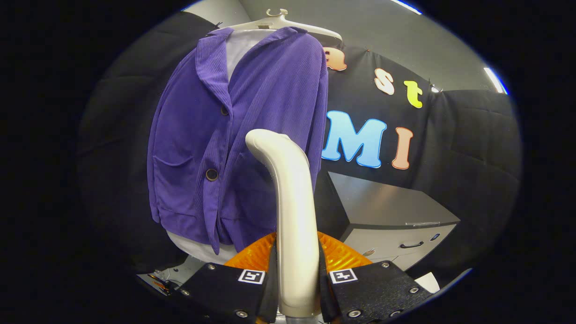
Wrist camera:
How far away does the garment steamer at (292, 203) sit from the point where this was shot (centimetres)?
The image puts the garment steamer at (292, 203) at a depth of 11.5 centimeters.
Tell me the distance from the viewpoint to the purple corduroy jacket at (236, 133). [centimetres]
From where the picture was taken, the purple corduroy jacket at (236, 133) is about 23.5 centimeters away.
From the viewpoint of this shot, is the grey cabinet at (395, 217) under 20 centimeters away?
no
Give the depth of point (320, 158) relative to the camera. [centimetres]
Point (320, 158) appears at a camera distance of 29.9 centimeters.
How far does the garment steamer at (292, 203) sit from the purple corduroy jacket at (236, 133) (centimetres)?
As the crow flies, the purple corduroy jacket at (236, 133) to the garment steamer at (292, 203) is 17.4 centimeters.
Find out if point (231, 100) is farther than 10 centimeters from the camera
yes
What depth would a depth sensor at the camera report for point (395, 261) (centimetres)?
The camera is separated from point (395, 261) by 29.9 centimeters.
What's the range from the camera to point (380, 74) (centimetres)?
The depth of point (380, 74) is 72.8 centimeters.
